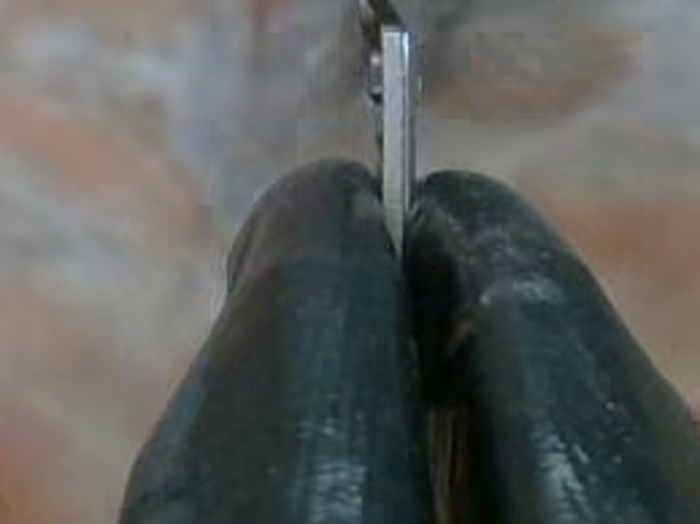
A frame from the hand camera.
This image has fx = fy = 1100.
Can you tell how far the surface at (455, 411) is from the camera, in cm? 6.9
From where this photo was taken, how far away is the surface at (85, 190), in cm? 29.3
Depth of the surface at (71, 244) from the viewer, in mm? 302
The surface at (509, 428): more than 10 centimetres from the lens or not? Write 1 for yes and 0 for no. 0
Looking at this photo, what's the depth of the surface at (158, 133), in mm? 286
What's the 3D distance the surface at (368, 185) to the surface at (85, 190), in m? 0.216
